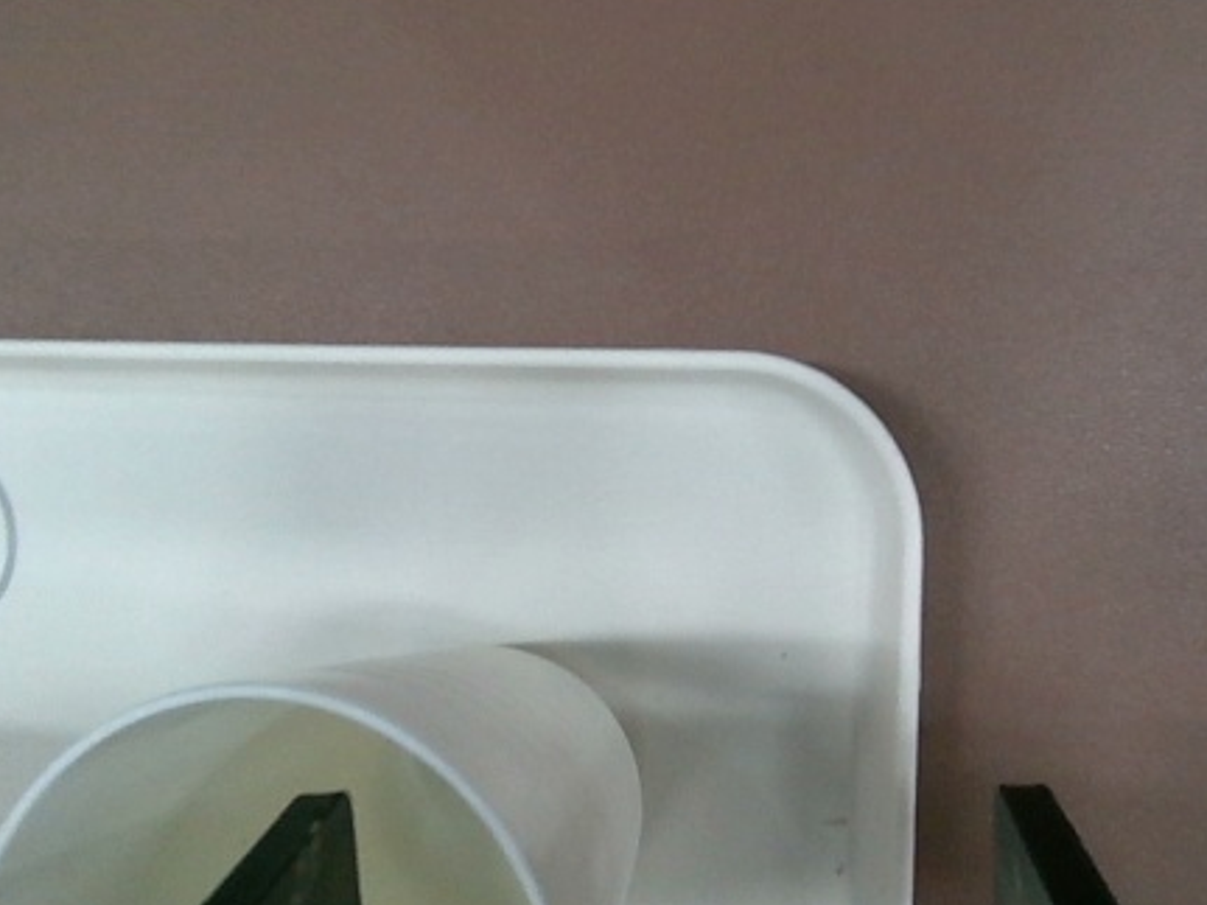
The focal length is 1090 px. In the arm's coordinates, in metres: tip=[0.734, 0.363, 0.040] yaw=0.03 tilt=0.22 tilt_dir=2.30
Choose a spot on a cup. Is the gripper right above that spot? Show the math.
Cup: at (488, 769)
Going straight down, the gripper lands at: (715, 742)
Gap right in the picture ≈ -0.020 m
Gap up in the picture ≈ 0.012 m (as if seen from straight overhead; perspective puts the point's pixel below the landing spot)
Picture right, in the arm's axes = (cos(yaw), sin(yaw)) = (cos(0.03), sin(0.03)) = (1.000, 0.030)
Picture up, in the arm's axes = (-sin(yaw), cos(yaw)) = (-0.030, 1.000)
Move = gap right × picture right + gap up × picture up = -0.020 × (1.000, 0.030) + 0.012 × (-0.030, 1.000) = (-0.020, 0.011) m
New position = tip + move = (0.734, 0.363) + (-0.020, 0.011) = (0.714, 0.374) m
Distance to move = √((-0.020)² + 0.011²) = 0.023 m
Lined up (within 0.02 m)? 0.023 ≥ 0.02, so no
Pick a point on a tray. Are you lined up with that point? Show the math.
Tray: at (88, 530)
Going straight down, the gripper lands at: (715, 742)
Gap right in the picture ≈ -0.130 m
Gap up in the picture ≈ 0.040 m
Picture right, in the arm's axes = (cos(yaw), sin(yaw)) = (cos(0.03), sin(0.03)) = (1.000, 0.030)
Picture up, in the arm's axes = (-sin(yaw), cos(yaw)) = (-0.030, 1.000)
Move = gap right × picture right + gap up × picture up = -0.130 × (1.000, 0.030) + 0.040 × (-0.030, 1.000) = (-0.131, 0.036) m
New position = tip + move = (0.734, 0.363) + (-0.131, 0.036) = (0.603, 0.399) m
Distance to move = √((-0.131)² + 0.036²) = 0.136 m
Lined up (within 0.02 m)? 0.136 ≥ 0.02, so no
